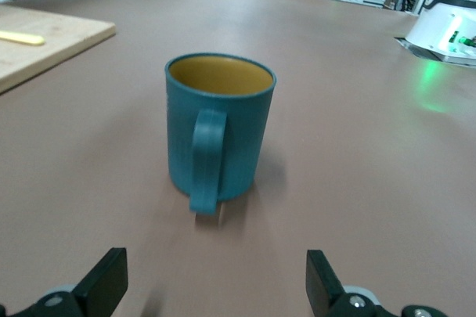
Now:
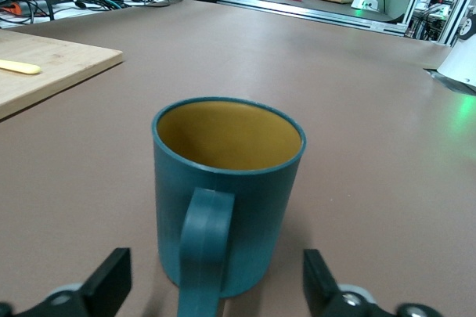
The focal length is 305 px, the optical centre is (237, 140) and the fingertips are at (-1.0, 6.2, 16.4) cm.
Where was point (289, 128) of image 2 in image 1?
[264, 73]
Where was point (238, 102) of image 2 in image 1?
[226, 56]
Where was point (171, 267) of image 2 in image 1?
[181, 178]
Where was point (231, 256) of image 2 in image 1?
[225, 162]
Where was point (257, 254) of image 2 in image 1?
[243, 165]
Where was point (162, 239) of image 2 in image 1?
[173, 160]
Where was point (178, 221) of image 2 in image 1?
[187, 139]
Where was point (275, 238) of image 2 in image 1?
[256, 156]
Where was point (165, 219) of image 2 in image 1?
[176, 142]
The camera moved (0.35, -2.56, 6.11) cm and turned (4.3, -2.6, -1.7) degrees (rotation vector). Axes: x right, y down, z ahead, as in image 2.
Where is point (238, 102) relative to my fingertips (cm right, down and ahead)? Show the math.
Same point in image 1: (226, 56)
Lens distortion: small
Without the rotation = (226, 56) rotated by (-4.3, 2.6, 1.7) degrees = (242, 80)
Shift in y = 80 - 102 = -22 px
Pixels from centre = 80 - 140 = -60 px
Depth = (focal length * move down - pixels from centre * move ahead) / shift = (305 * (-2.56) - (-60) * 6.11) / (-22) = (-780.8 - (-366.6)) / (-22) = -414.2 / (-22) = 18.8 cm
Right of the camera = (x - centre x) * depth / focal length = (238 - 237) * 18.8 / 305 = 0.1 cm
Down from the camera = (y - centre y) * depth / focal length = (102 - 140) * 18.8 / 305 = -2.3 cm
Offset = (right, down, depth) - fingertips = (0.1, -2.3, 18.8) - (-1.0, 6.2, 16.4) = (1.1, -8.5, 2.4) cm
Would the fingertips close on that exact spot? no
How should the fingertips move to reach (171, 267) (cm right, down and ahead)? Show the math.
Same point in image 1: (181, 178)
Lens distortion: small
Without the rotation = (181, 178) rotated by (-4.3, 2.6, 1.7) degrees = (193, 200)
Shift in y = 200 - 267 = -67 px
Pixels from centre = 200 - 140 = 60 px
Depth = (focal length * move down - pixels from centre * move ahead) / shift = (305 * (-2.56) - 60 * 6.11) / (-67) = (-780.8 - 366.6) / (-67) = -1147.4 / (-67) = 17.1 cm
Right of the camera = (x - centre x) * depth / focal length = (171 - 237) * 17.1 / 305 = -3.7 cm
Down from the camera = (y - centre y) * depth / focal length = (267 - 140) * 17.1 / 305 = 7.1 cm
Offset = (right, down, depth) - fingertips = (-3.7, 7.1, 17.1) - (-1.0, 6.2, 16.4) = (-2.7, 0.9, 0.7) cm
Would the fingertips close on that exact spot? maybe
